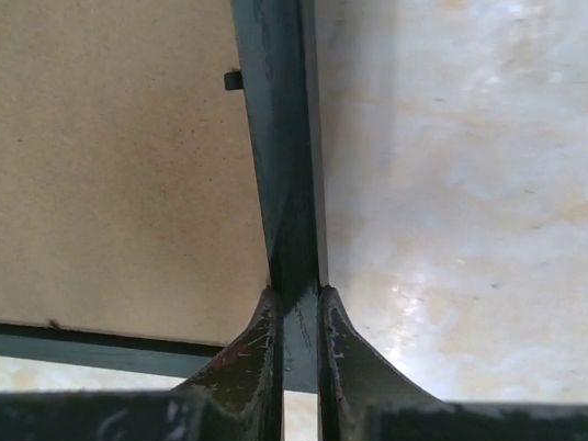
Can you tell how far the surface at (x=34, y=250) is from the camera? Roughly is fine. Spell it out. Twenty centimetres.
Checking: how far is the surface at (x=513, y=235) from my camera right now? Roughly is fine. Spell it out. Sixteen centimetres.
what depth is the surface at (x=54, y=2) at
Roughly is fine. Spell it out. Fourteen centimetres.
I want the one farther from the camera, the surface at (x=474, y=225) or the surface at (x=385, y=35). The surface at (x=474, y=225).
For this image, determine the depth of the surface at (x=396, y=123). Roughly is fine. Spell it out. Fourteen centimetres.
